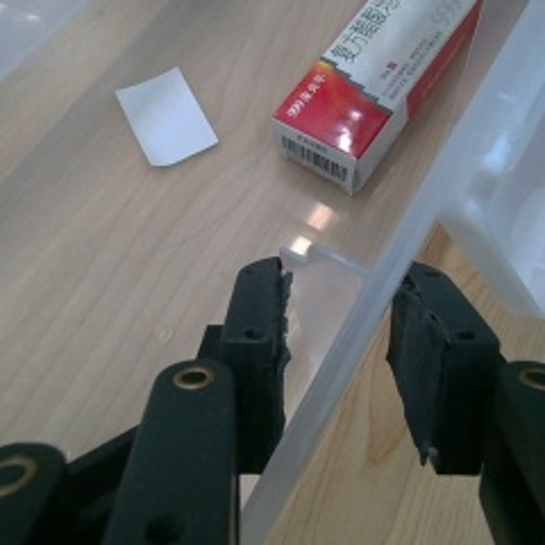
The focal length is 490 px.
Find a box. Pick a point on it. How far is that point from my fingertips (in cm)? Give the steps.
Where the fingertips would meet: at (330, 305), depth ≈ 11.4 cm
Box: at (346, 110), depth ≈ 19.3 cm
Forward = object depth - fingertip depth = 19.3 - 11.4 = 7.9 cm
Right of the fingertips ≈ 1.3 cm
Down from the fingertips ≈ -7.1 cm
Distance = √(forward² + right² + down²) = √(7.9² + 1.3² + (-7.1)²) = 10.7 cm
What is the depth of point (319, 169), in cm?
20.4
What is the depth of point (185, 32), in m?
0.25
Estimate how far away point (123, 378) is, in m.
0.18
